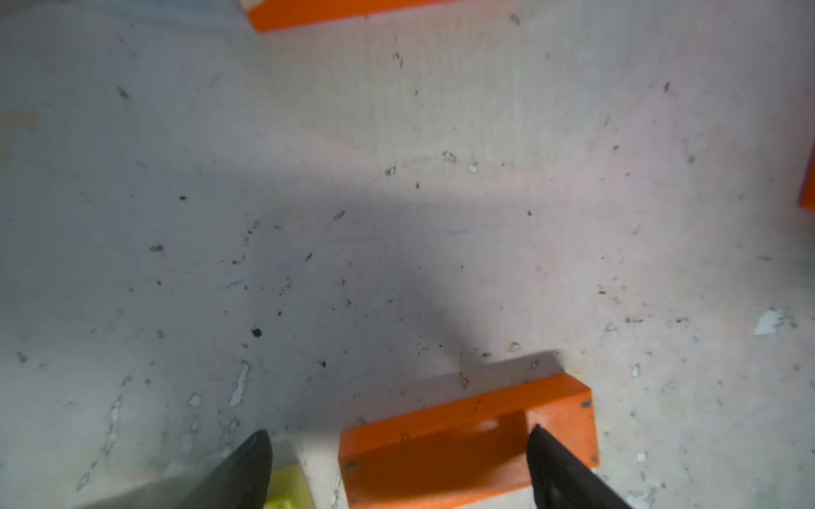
The orange block @ x=442, y=457 sideways from the fingers: how far?
1.5 centimeters right, approximately.
